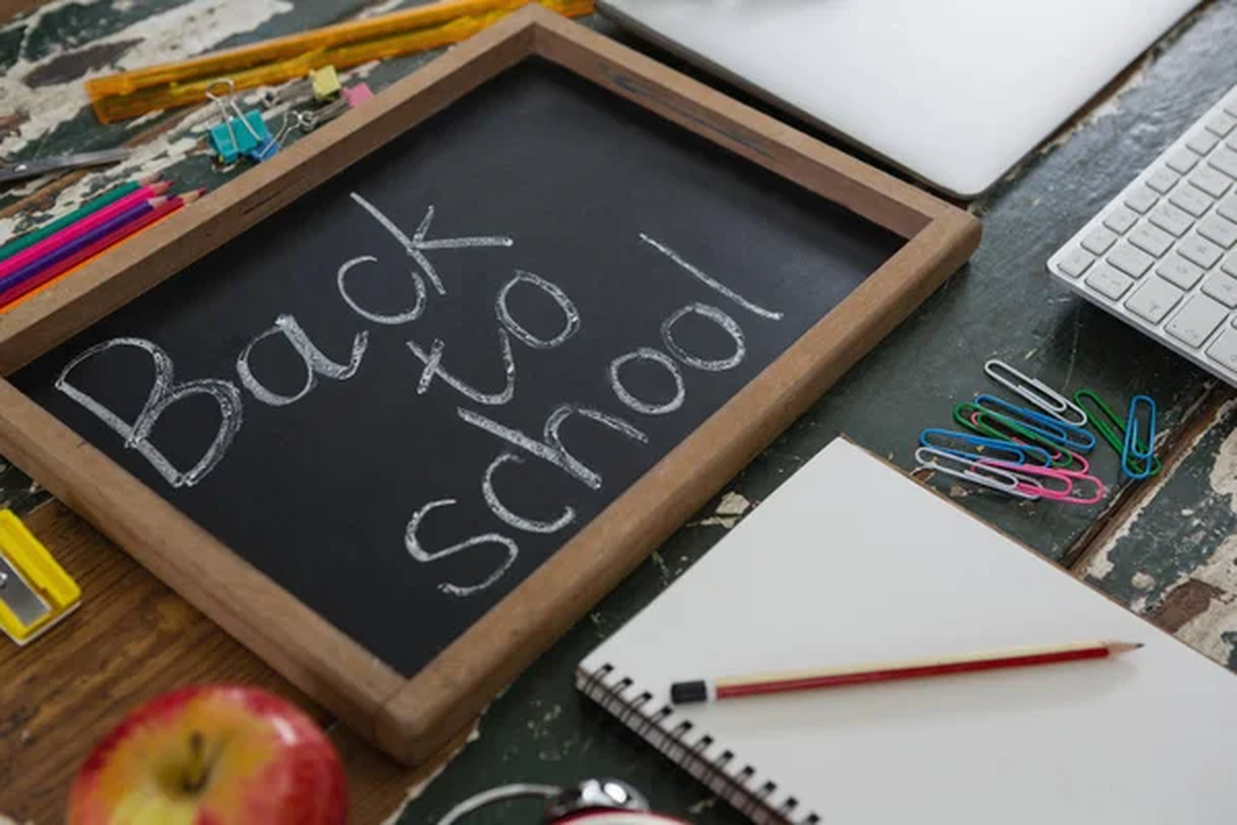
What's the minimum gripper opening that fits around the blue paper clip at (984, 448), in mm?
9 millimeters
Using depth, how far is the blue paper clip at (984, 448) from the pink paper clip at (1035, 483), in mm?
25 millimeters
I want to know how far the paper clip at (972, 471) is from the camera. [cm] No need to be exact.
73 centimeters
